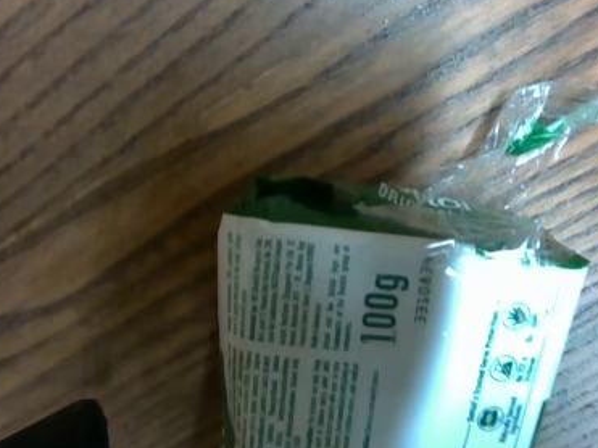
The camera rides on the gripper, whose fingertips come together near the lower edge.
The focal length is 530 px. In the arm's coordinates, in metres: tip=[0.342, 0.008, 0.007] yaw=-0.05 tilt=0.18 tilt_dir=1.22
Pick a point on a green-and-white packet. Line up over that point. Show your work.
Green-and-white packet: at (395, 373)
Spot straight below the gripper: (359, 428)
Error right in the image ≈ 0.004 m
Error up in the image ≈ 0.019 m
Image right, in the arm's axes = (cos(yaw), sin(yaw)) = (cos(-0.05), sin(-0.05)) = (0.999, -0.050)
Image up, in the arm's axes = (-sin(yaw), cos(yaw)) = (0.050, 0.999)
Move = error right · image right + error up · image up = 0.004 · (0.999, -0.050) + 0.019 · (0.050, 0.999) = (0.005, 0.019) m
Goal = tip + move = (0.342, 0.008) + (0.005, 0.019) = (0.347, 0.027) m
Distance to move = √(0.005² + 0.019²) = 0.01965 m
Lined up already (within 0.02 m)? 0.01965 < 0.02, so yes
